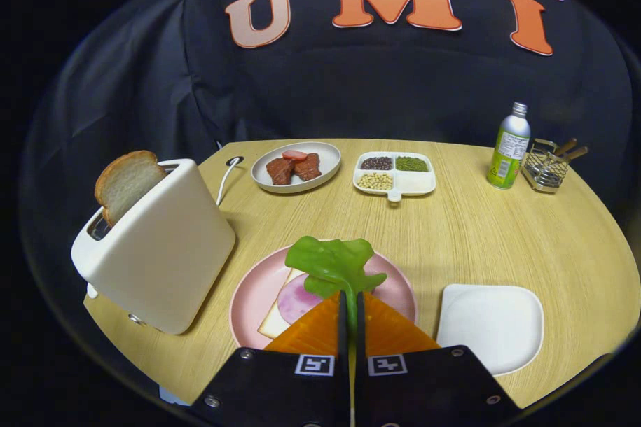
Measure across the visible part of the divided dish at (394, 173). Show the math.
Actual size ≈ 16.0 cm
Edge pixels: (353, 176), (436, 176)
Size in the image = 436 − 353 = 83 px
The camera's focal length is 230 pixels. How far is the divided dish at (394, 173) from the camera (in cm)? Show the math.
Depth = focal length × actual size ÷ size in the image = 230 × 16.0 ÷ 83 = 44.3 cm
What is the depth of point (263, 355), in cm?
6.2
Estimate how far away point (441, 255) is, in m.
0.28
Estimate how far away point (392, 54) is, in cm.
51.5
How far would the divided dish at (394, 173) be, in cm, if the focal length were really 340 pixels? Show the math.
Depth = focal length × actual size ÷ size in the image = 340 × 16.0 ÷ 83 = 65.5 cm
